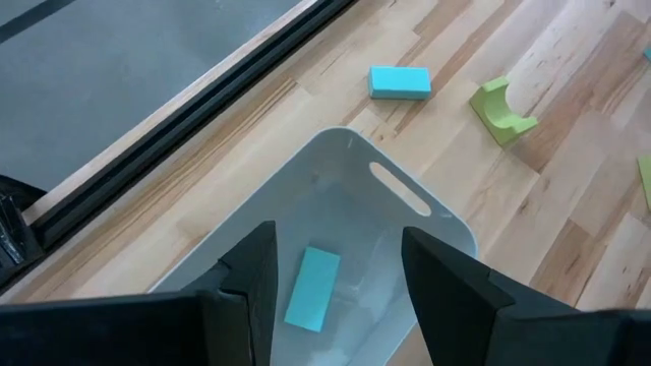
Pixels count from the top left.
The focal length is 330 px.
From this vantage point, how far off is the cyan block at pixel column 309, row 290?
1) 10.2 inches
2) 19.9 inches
1) 10.2 inches
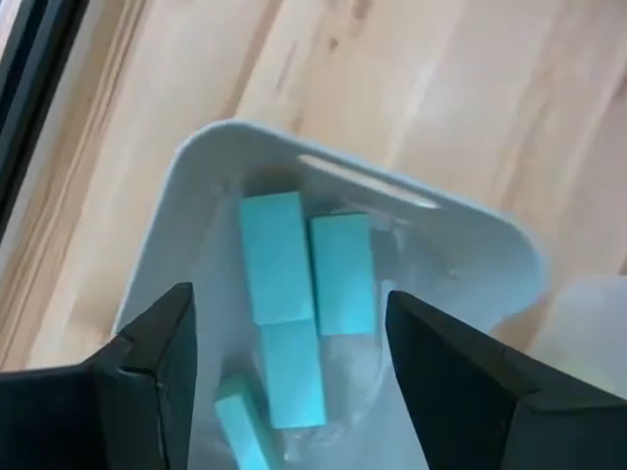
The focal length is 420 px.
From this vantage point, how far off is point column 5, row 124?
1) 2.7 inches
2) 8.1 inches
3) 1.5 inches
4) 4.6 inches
2) 8.1 inches
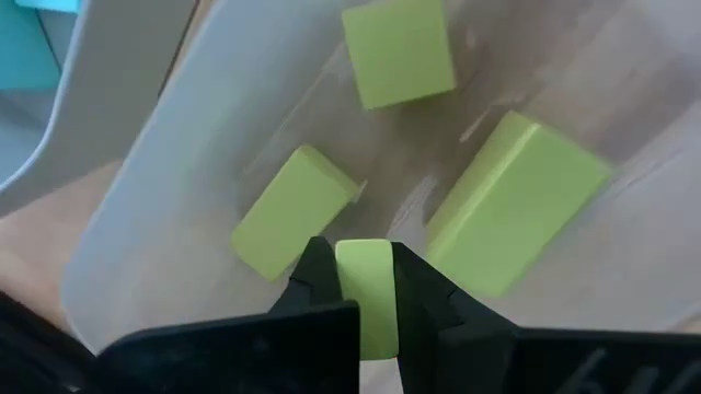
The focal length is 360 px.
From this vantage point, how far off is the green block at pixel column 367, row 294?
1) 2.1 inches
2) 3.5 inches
2) 3.5 inches
